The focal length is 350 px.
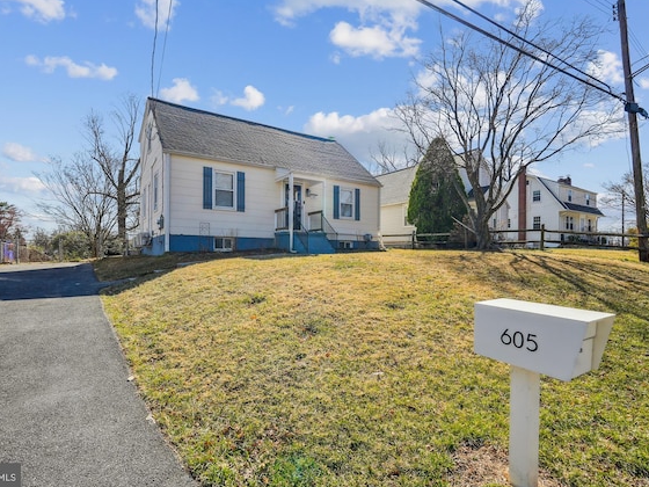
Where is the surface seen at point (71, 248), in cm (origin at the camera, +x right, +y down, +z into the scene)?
(-1714, 35, 2319)

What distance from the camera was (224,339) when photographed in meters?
4.47

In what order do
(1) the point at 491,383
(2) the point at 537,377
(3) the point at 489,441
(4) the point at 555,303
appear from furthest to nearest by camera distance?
(4) the point at 555,303, (1) the point at 491,383, (3) the point at 489,441, (2) the point at 537,377

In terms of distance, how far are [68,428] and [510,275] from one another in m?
8.06

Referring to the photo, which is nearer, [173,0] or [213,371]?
[213,371]

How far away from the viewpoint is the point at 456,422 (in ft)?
9.69

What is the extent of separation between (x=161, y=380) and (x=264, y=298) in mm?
2447

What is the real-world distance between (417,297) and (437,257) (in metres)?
4.35

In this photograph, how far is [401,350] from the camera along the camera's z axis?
415 cm

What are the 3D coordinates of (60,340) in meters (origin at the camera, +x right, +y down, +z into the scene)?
(-3.65, 1.34, 4.75)

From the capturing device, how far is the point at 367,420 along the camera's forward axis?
9.64 ft

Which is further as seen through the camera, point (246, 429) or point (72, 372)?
point (72, 372)

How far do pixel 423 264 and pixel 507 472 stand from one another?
6.48 metres

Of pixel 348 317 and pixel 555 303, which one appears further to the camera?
pixel 555 303

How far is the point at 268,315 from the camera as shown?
512 centimetres

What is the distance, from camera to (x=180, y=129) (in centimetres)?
1347

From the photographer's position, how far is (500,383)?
3.56 m

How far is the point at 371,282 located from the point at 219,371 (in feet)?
12.1

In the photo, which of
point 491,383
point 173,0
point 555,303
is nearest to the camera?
point 491,383

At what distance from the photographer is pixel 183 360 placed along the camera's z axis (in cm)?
404

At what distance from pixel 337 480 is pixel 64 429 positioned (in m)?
2.28

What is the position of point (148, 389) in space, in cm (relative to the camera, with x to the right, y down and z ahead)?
(-176, 146, 348)

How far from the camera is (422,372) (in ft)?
12.2
